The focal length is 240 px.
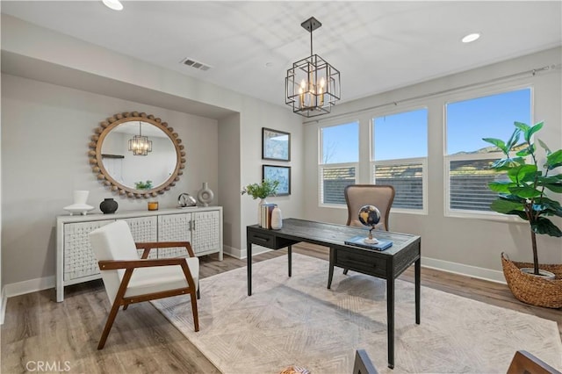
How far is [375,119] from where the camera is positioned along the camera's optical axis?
4.16 metres

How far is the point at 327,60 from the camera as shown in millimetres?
2986

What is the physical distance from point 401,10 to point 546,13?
132cm

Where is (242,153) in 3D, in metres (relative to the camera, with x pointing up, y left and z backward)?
(0.56, 0.64, -4.02)

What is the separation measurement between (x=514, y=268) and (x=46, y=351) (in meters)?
4.23

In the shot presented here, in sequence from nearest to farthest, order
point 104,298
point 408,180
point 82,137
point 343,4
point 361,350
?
1. point 361,350
2. point 343,4
3. point 104,298
4. point 82,137
5. point 408,180

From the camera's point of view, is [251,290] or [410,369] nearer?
[410,369]

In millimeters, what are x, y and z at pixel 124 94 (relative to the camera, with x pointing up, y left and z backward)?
(1223, 2069, -3178)

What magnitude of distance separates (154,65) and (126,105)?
2.58ft

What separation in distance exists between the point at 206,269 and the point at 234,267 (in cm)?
40

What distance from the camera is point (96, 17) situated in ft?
7.18

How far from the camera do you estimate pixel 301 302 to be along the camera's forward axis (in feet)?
8.08

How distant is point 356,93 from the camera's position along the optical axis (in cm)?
406

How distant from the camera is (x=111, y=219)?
2828mm

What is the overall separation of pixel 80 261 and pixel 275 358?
2.37m

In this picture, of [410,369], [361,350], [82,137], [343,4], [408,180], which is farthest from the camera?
[408,180]

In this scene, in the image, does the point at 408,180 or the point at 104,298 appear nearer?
the point at 104,298

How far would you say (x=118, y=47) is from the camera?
2672 mm

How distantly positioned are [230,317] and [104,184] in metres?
2.50

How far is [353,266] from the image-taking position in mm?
1784

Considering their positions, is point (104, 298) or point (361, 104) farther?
point (361, 104)

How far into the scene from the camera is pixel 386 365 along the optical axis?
162cm

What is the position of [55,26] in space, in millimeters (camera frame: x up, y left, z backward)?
(1540, 2164, -2312)
